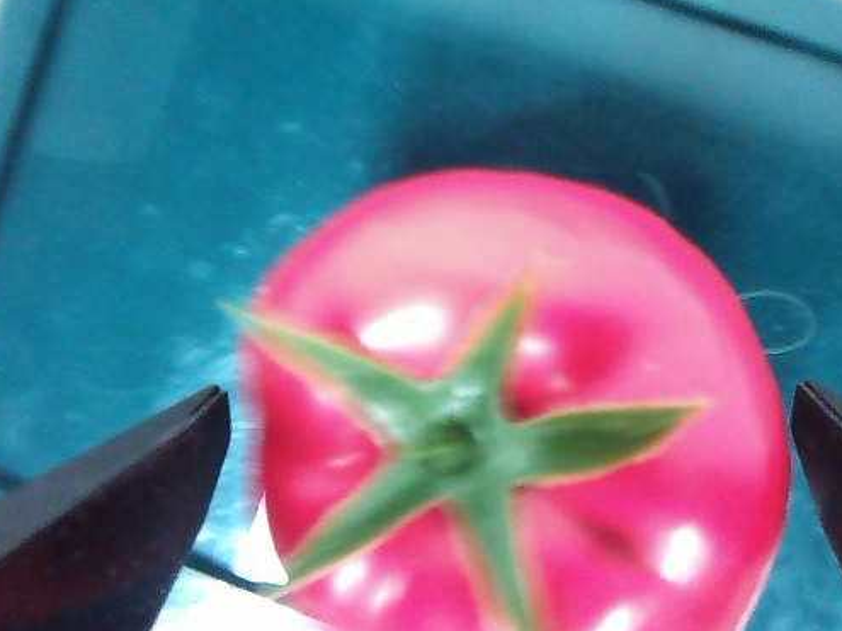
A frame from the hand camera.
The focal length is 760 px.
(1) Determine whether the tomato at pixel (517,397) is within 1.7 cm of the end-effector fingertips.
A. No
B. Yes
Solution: A
